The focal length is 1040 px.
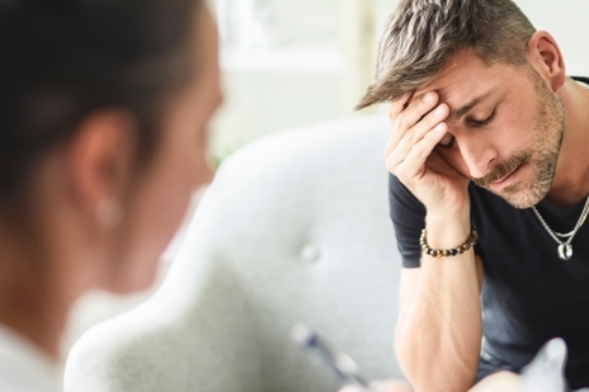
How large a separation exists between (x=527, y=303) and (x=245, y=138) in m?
1.17

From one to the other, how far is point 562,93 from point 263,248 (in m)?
0.68

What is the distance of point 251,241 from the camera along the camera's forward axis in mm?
1975

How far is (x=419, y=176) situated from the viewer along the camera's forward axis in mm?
1515

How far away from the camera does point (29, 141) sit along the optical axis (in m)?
0.64

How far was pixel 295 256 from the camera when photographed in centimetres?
197

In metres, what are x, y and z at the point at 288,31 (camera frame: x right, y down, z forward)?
(-0.01, -0.39, 2.45)

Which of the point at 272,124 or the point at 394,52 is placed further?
the point at 272,124

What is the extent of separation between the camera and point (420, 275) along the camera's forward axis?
159 cm

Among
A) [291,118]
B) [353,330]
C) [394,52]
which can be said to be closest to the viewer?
[394,52]

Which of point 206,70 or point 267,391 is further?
point 267,391

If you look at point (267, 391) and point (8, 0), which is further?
point (267, 391)

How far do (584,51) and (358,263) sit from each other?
29.9 inches

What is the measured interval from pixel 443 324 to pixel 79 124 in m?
1.01

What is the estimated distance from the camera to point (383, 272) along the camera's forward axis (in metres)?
1.93

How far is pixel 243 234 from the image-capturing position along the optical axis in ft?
6.50

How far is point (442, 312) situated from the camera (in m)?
1.55

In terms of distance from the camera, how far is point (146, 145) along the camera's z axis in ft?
2.23

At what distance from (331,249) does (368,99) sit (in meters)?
0.57

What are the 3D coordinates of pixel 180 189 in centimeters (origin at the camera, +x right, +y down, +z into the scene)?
(-8, 0, 72)

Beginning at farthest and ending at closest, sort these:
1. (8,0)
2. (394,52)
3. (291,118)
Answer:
(291,118) → (394,52) → (8,0)

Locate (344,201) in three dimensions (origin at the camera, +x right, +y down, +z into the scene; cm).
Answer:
(10, 1, 197)

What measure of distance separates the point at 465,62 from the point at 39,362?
0.91 metres
